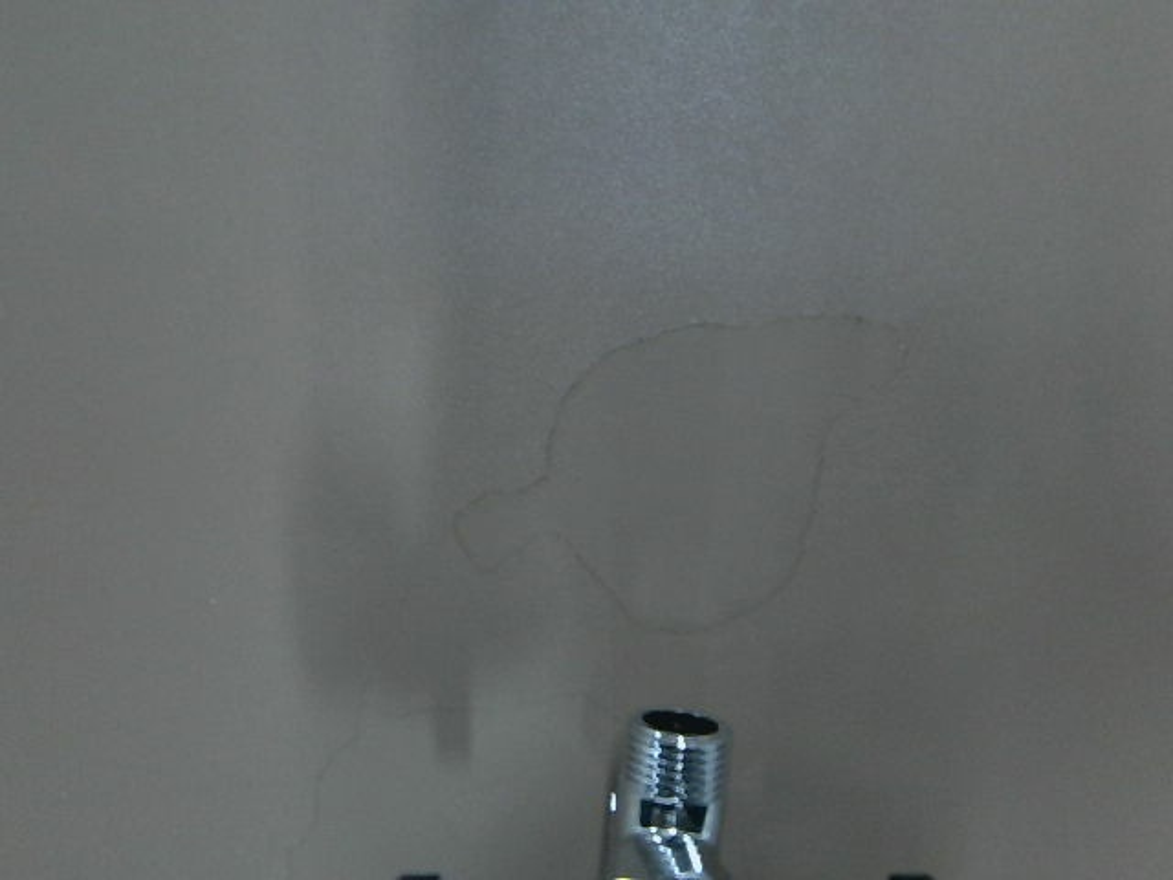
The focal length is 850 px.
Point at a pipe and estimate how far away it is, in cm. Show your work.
Location: (666, 805)
Edge pixels: (611, 794), (721, 794)
Span in pixels = 721 - 611 = 110 px
Real span: about 2.1 cm
Depth = focal length * real span / span in pixels = 850 * 2.1 / 110 = 16.2 cm
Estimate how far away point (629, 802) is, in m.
0.159
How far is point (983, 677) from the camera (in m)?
0.190
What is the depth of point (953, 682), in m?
0.191
